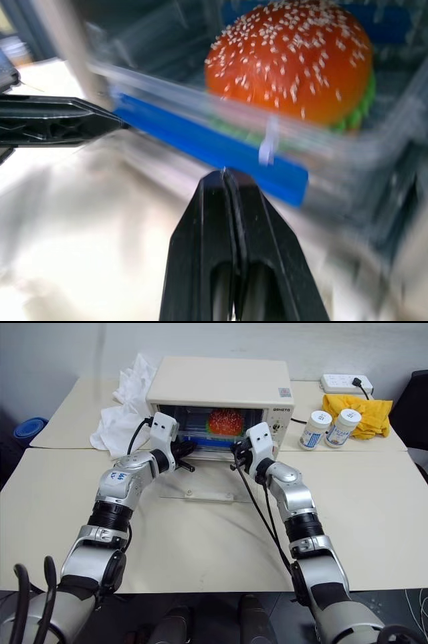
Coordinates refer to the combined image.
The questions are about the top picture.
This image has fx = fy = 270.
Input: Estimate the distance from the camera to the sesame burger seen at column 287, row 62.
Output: 5.5 in
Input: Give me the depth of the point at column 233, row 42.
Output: 6.3 in
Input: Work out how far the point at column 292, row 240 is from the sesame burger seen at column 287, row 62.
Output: 4.2 in
